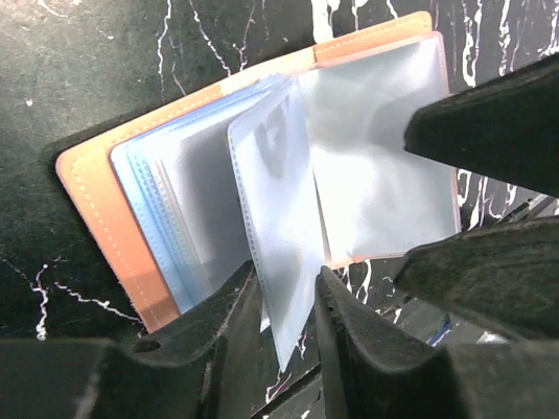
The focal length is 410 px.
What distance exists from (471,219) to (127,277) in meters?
0.285

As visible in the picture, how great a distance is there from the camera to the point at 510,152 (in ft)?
0.436

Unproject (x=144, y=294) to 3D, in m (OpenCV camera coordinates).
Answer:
(-0.046, 0.029, 0.141)

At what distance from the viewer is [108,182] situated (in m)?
0.124

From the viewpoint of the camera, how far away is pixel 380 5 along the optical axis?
0.621ft

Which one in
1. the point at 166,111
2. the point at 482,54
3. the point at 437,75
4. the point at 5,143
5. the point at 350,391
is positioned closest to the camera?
the point at 350,391

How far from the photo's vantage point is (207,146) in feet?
0.452

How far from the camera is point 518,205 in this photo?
0.404 metres

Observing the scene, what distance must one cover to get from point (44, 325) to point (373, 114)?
140 mm

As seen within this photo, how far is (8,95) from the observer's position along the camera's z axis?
105 millimetres

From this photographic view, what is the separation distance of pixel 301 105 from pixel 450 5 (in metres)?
0.132

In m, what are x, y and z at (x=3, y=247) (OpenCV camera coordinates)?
(-0.075, 0.010, 0.112)

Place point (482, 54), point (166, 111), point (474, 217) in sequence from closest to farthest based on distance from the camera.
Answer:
point (166, 111) < point (482, 54) < point (474, 217)

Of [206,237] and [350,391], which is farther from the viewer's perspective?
[206,237]

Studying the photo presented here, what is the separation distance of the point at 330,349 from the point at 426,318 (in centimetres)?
26.0

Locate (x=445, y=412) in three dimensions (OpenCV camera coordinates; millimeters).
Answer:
(14, 17, 34)

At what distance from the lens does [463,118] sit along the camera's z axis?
12.9cm

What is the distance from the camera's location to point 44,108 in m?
0.111

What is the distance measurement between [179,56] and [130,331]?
0.095 meters

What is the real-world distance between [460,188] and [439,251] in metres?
0.236

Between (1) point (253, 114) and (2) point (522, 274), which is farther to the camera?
(1) point (253, 114)

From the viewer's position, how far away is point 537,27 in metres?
0.318

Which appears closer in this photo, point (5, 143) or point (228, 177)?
point (5, 143)
